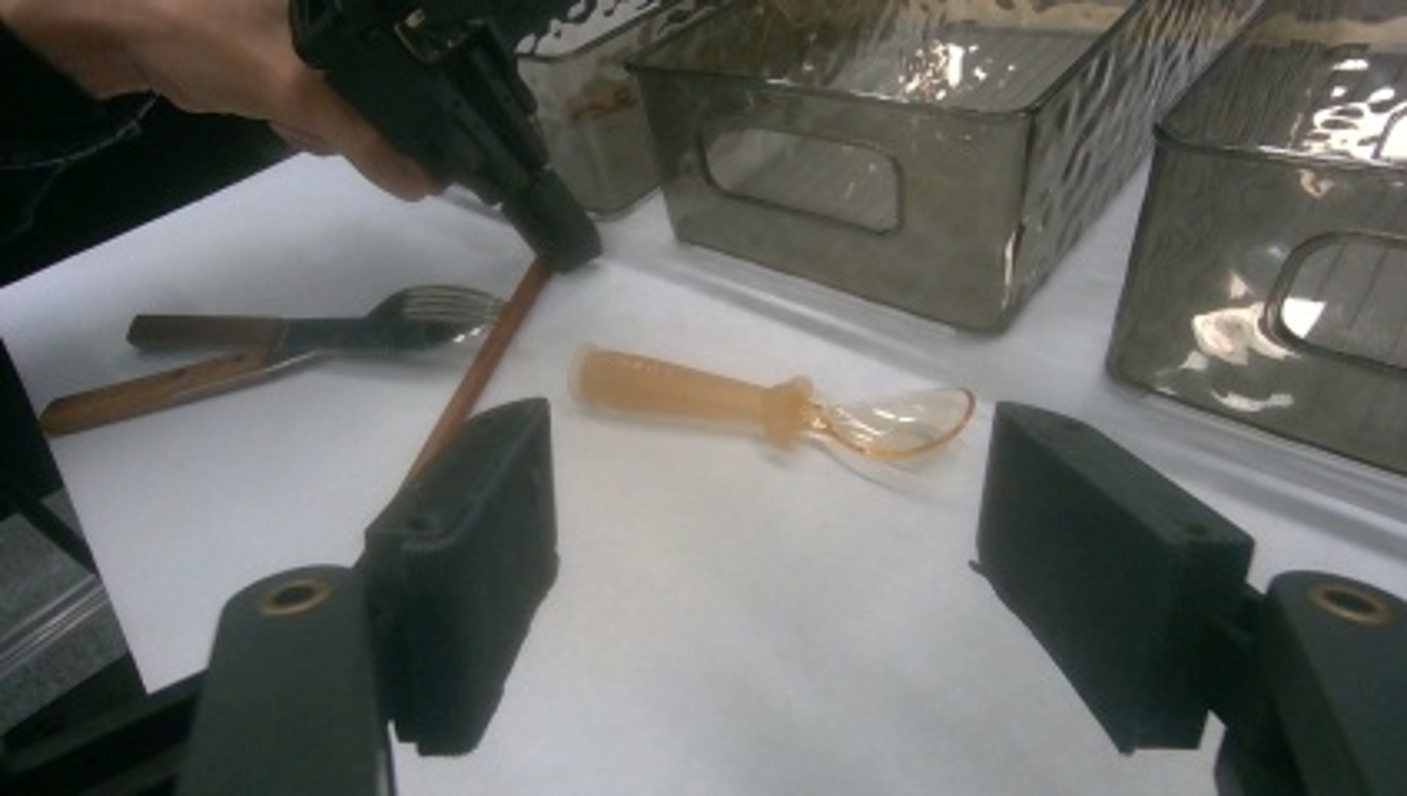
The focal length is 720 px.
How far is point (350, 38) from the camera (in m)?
0.232
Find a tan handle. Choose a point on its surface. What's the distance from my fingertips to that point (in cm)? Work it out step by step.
Where the fingertips would meet: pixel (759, 440), depth ~ 11.2 cm
Tan handle: pixel (628, 383), depth ~ 24.0 cm
Forward = object depth - fingertip depth = 24.0 - 11.2 = 12.8 cm
Right of the fingertips ~ -3.3 cm
Down from the fingertips ~ -1.2 cm
Distance = sqrt(forward**2 + right**2 + down**2) = sqrt(12.8**2 + (-3.3)**2 + (-1.2)**2) = 13.3 cm
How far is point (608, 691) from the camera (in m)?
0.175
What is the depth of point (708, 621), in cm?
18.4
